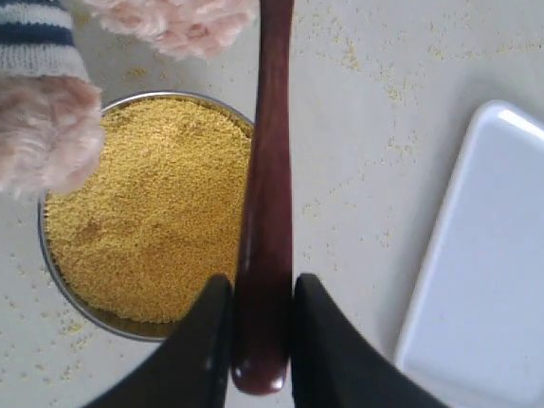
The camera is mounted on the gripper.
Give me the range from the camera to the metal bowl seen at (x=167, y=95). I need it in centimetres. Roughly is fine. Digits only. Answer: 26
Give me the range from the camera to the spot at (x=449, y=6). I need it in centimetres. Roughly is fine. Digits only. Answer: 40
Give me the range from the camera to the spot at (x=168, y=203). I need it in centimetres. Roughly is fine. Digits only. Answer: 28
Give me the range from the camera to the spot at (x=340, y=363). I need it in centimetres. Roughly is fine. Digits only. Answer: 8
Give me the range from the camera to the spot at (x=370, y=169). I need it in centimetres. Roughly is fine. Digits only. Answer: 38
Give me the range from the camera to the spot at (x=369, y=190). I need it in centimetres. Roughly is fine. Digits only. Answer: 38
